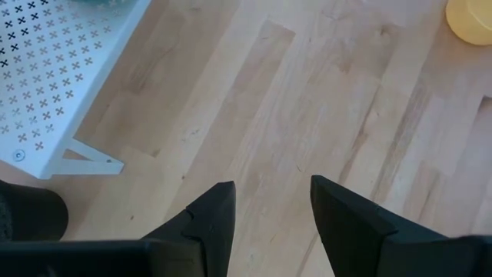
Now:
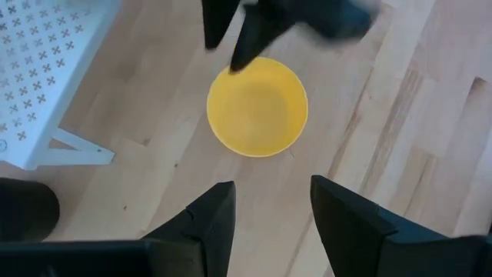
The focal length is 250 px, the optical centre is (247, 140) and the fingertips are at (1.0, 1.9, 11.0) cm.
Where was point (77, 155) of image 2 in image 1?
[88, 165]
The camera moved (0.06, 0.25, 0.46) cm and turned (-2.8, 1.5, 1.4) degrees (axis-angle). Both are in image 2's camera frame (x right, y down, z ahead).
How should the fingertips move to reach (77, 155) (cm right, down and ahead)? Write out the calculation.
Same point in image 1: (88, 165)
Lens distortion: small
With the camera's turn undone = (88, 165) rotated by (2.8, -1.5, -1.4) degrees = (80, 157)
Shift in x = 80 - 77 = 3 px, too small to triangulate
Depth by eye ≈ 24.9 cm
Right of the camera ≈ -17.2 cm
Down from the camera ≈ 1.4 cm
Offset = (right, down, depth) - fingertips = (-17.2, 1.4, 24.9) - (1.0, 1.9, 11.0) = (-18.2, -0.5, 13.9) cm
Between the fingers? no
